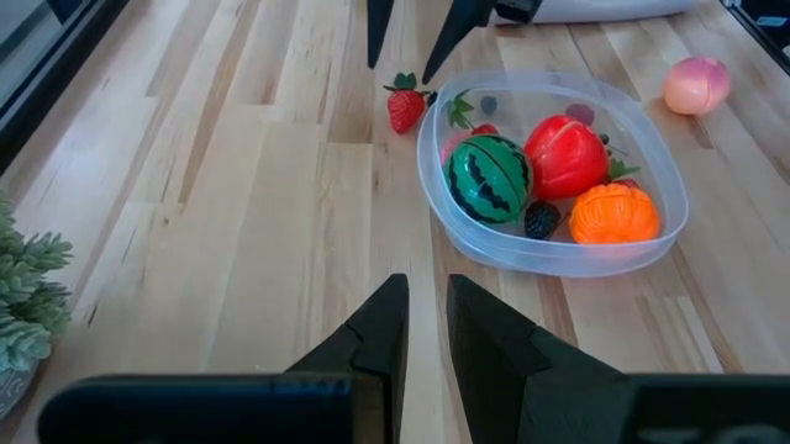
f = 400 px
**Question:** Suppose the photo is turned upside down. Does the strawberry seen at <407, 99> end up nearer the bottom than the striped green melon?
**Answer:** yes

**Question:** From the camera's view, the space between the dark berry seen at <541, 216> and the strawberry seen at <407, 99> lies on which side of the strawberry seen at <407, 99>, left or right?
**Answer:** right

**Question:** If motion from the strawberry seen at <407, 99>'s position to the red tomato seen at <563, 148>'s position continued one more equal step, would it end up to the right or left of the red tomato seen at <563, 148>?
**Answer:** right

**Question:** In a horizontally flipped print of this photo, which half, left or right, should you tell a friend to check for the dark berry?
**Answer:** left

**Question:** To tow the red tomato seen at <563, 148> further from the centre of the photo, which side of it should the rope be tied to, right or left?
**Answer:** right

